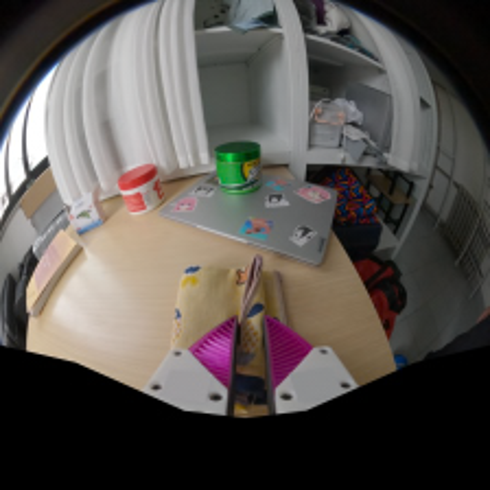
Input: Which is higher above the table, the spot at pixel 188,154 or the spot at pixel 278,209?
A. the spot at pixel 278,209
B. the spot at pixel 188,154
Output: B
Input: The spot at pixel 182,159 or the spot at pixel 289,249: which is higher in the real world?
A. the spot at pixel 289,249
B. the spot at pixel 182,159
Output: B
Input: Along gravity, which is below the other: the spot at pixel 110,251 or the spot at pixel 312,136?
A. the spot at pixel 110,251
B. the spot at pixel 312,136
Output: A
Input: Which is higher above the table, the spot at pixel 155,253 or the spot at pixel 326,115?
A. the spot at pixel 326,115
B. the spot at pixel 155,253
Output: A
